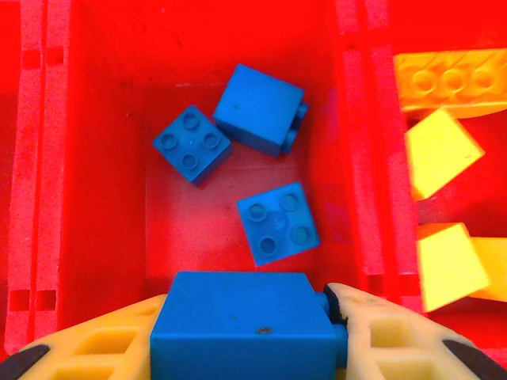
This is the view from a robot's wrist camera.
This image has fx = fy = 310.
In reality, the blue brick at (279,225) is 1.2 inches wide.
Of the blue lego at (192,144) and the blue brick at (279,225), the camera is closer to the blue brick.
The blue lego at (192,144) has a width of 1.3 inches.
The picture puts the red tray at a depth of 5.4 inches.
